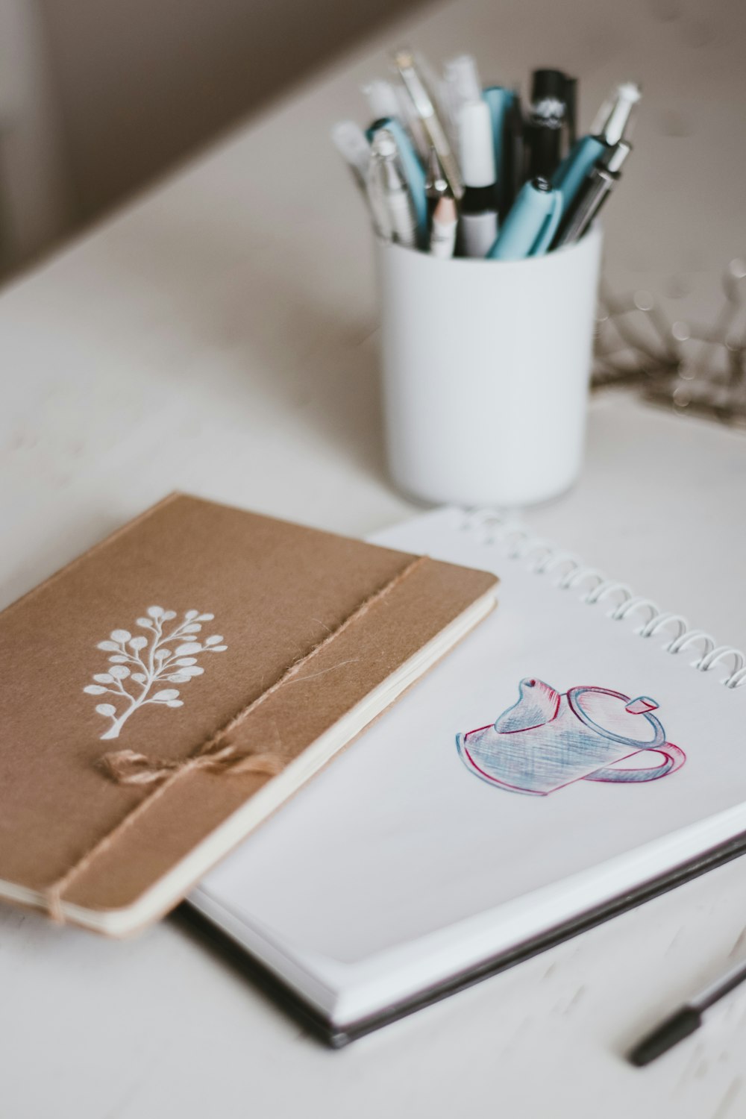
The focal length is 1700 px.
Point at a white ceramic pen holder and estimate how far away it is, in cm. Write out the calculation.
Location: (488, 371)
Edge pixels: (472, 503), (499, 261)
Span in pixels = √((499 - 472)² + (503 - 261)²) = 244 px
Physical span ≈ 10.2 cm
Distance = focal length × physical span / span in pixels = 1700 × 10.2 / 244 = 71.1 cm
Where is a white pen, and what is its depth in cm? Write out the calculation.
Location: (477, 179)
Edge pixels: (477, 98), (479, 255)
Span in pixels = √((479 - 477)² + (255 - 98)²) = 157 px
Physical span ≈ 6.3 cm
Distance = focal length × physical span / span in pixels = 1700 × 6.3 / 157 = 68.2 cm
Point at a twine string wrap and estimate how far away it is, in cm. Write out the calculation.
Location: (203, 754)
Edge pixels: (45, 892), (424, 559)
Span in pixels = √((424 - 45)² + (892 - 559)²) = 505 px
Physical span ≈ 16.5 cm
Distance = focal length × physical span / span in pixels = 1700 × 16.5 / 505 = 55.5 cm
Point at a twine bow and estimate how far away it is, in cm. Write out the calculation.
Location: (206, 762)
Edge pixels: (103, 767), (284, 762)
Span in pixels = √((284 - 103)² + (767 - 762)²) = 181 px
Physical span ≈ 5.9 cm
Distance = focal length × physical span / span in pixels = 1700 × 5.9 / 181 = 55.4 cm
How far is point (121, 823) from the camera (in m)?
0.533
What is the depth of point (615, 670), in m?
0.622
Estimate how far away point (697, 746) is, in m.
0.586
